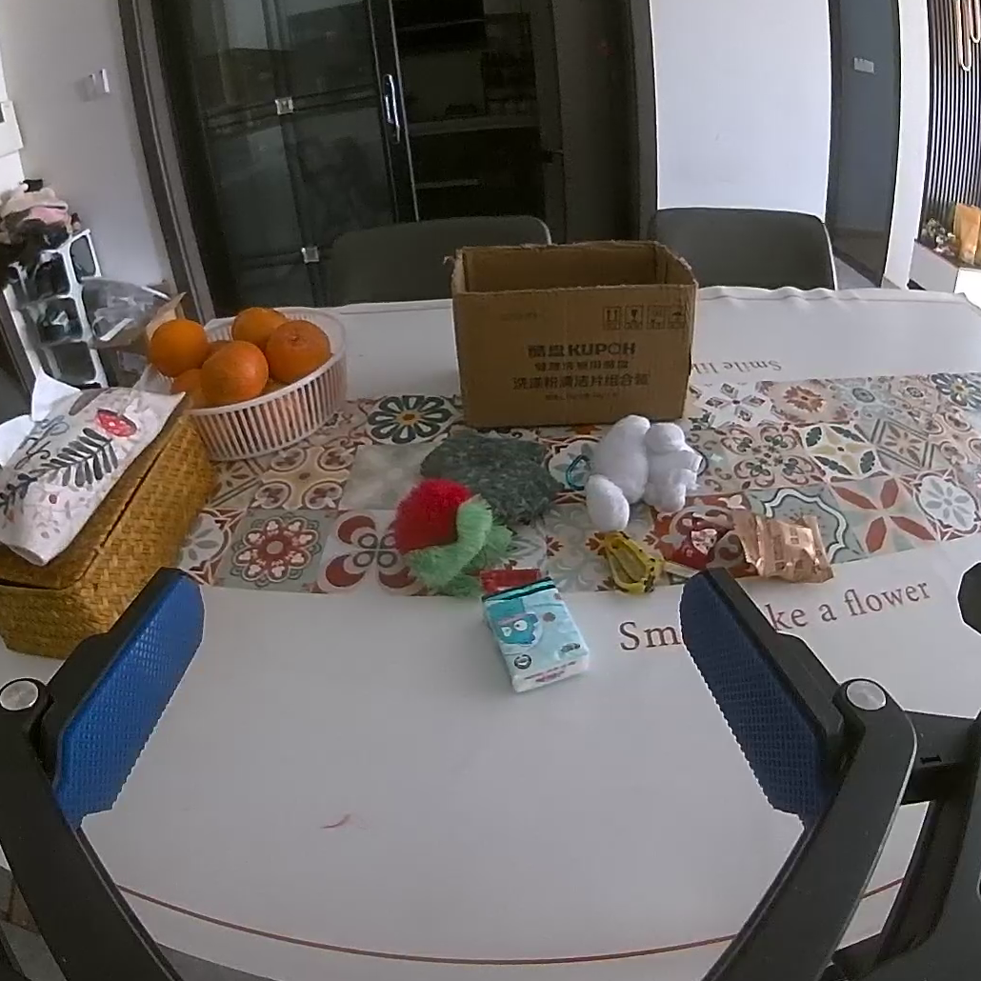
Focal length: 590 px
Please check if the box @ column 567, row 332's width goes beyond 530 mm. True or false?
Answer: False
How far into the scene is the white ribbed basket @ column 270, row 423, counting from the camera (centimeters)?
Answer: About 59 cm
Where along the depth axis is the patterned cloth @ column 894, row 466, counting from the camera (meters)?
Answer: About 0.47 m
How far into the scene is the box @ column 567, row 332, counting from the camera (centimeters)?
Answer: About 54 cm
